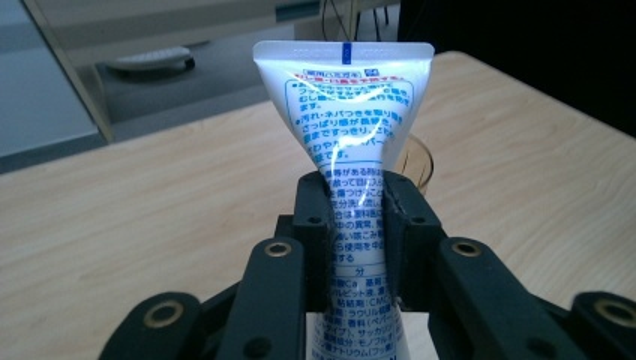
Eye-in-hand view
closer to viewer pixel (452, 191) vs pixel (228, 53) = pixel (452, 191)
camera-to-pixel (545, 278) distance (mm) = 283
pixel (213, 38) camera depth (mm) = 1365
range to pixel (87, 84) (mm) = 1332
distance camera to pixel (321, 221) (mm) = 78
